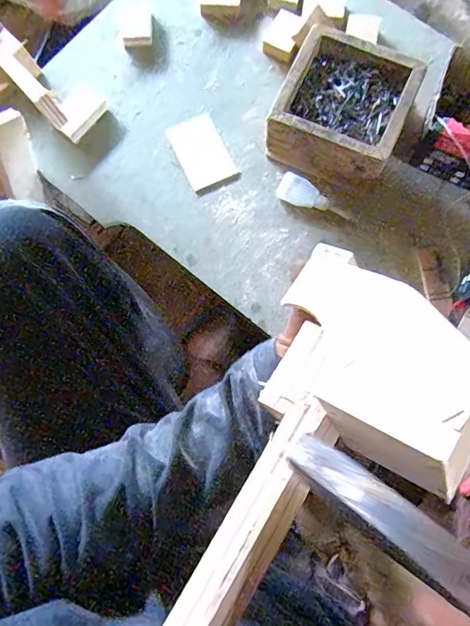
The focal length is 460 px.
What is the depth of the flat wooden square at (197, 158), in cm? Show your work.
Endpoints: (185, 120), (218, 185)
Actual size: about 9.2 cm
Size in pixels = sqrt((218 - 185)^2 + (185 - 120)^2) = 73 px
Depth = focal length * actual size / size in pixels = 460 * 9.2 / 73 = 58.0 cm
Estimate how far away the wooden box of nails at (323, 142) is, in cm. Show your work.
Endpoints: (370, 42), (313, 178)
Actual size: about 17.7 cm
Size in pixels = sqrt((370 - 313)^2 + (178 - 42)^2) = 147 px
Depth = focal length * actual size / size in pixels = 460 * 17.7 / 147 = 55.4 cm
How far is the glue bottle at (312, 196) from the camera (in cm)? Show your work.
Endpoints: (279, 183), (351, 219)
Actual size: about 9.8 cm
Size in pixels = sqrt((351 - 279)^2 + (219 - 183)^2) = 80 px
Depth = focal length * actual size / size in pixels = 460 * 9.8 / 80 = 56.4 cm
